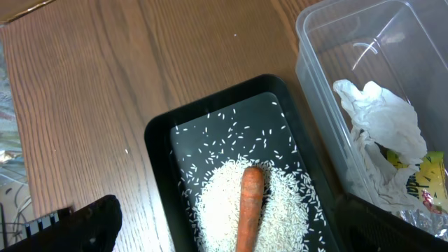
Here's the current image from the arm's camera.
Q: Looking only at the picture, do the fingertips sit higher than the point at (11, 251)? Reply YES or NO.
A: YES
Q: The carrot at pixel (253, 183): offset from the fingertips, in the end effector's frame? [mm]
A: right: 32 mm, down: 104 mm, forward: 139 mm
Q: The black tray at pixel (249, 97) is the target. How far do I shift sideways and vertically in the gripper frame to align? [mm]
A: right: 33 mm, down: 29 mm
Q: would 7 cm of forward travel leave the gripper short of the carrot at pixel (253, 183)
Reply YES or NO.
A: YES
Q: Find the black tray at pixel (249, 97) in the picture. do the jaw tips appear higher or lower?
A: lower
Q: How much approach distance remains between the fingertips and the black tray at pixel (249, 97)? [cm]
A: 22.5 cm
